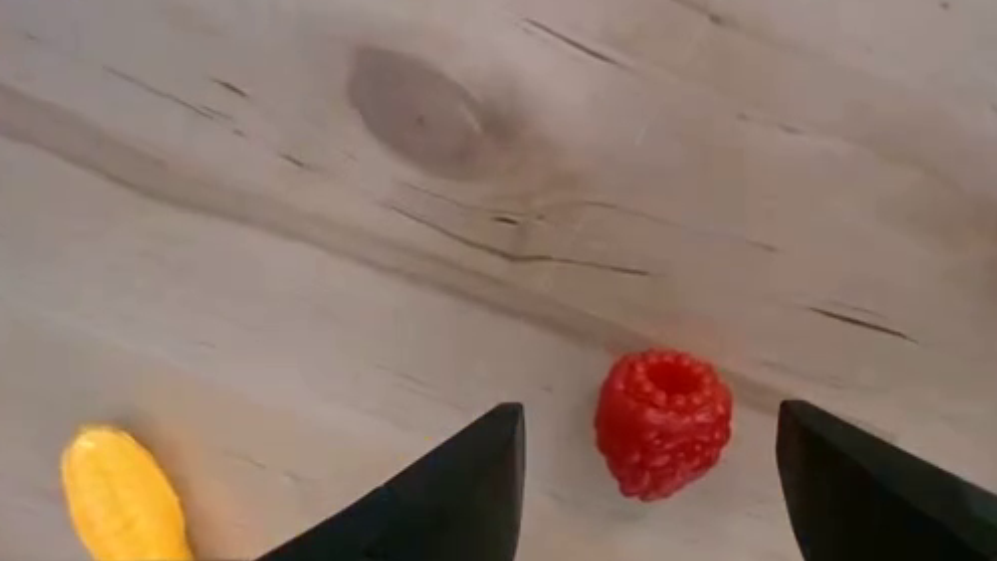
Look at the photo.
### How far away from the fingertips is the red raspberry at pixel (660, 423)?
0.1 in.

